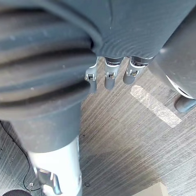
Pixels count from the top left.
For the striped grey floor seen at (138, 134) and the point at (182, 59), which is farther from the camera?
Answer:
striped grey floor seen at (138, 134)
Depth reading at the point at (91, 136) in cm?
Answer:
71.6
Tell me the distance between the camera and the point at (90, 136). (in cm)
Answer:
71.9
How far is it from the point at (91, 136) over to the striped grey floor seen at (138, 134) in cm?
Answer:
25.4
